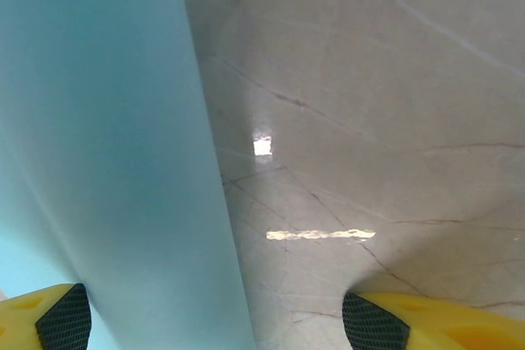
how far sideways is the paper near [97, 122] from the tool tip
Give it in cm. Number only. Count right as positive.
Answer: -2.3
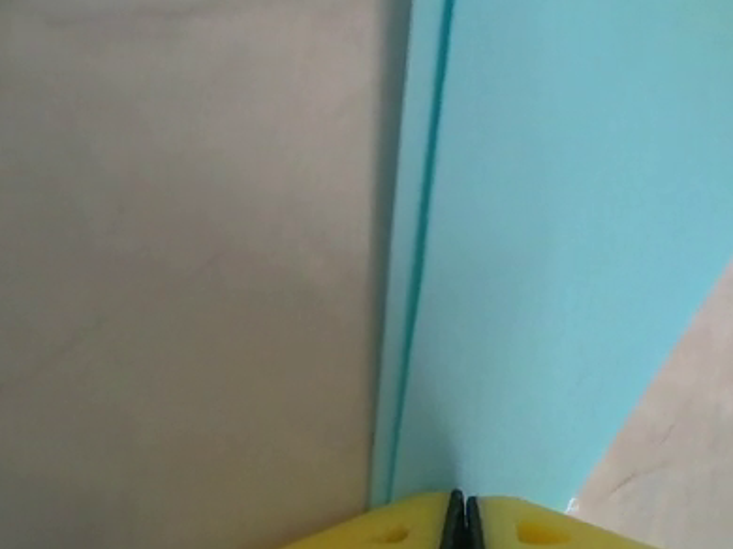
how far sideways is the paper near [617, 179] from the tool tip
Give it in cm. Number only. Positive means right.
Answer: +2.1
